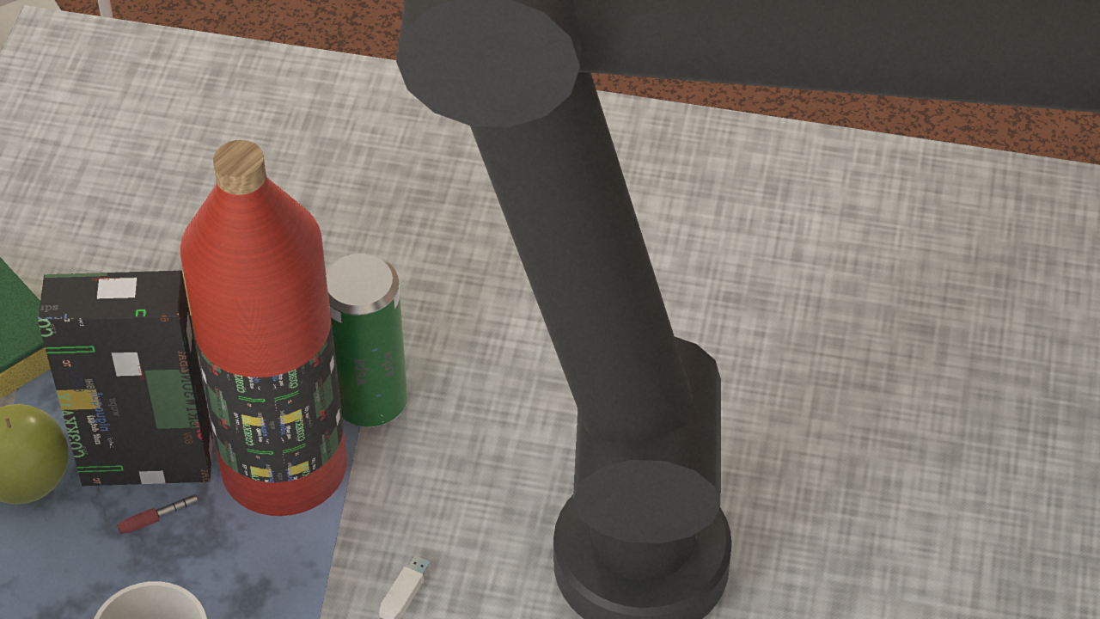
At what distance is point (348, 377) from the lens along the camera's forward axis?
1600 millimetres

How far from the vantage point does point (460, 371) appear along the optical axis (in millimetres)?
1678

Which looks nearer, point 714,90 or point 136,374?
point 136,374

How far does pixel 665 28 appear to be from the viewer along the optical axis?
3.785 feet

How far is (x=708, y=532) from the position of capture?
154.8cm

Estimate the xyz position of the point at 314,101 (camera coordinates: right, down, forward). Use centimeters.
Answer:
(-18.7, -16.5, 185.1)

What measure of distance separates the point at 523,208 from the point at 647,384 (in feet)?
0.557

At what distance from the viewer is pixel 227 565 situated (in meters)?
1.572

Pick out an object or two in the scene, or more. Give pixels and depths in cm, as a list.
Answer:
- plug (154, 515): 158.6 cm
- can (368, 339): 156.4 cm

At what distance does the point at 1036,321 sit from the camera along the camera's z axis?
1708 mm

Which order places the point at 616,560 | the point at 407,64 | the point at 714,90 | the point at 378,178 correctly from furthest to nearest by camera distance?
1. the point at 714,90
2. the point at 378,178
3. the point at 616,560
4. the point at 407,64

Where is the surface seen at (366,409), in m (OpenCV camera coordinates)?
(-0.128, 0.070, 1.624)

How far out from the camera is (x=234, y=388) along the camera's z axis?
4.892ft

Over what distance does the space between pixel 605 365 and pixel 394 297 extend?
247 mm

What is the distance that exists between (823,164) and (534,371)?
30.2 cm

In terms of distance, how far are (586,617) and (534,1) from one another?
0.547 m

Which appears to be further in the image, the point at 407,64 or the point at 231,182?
the point at 231,182

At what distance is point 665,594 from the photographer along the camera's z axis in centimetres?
151.7
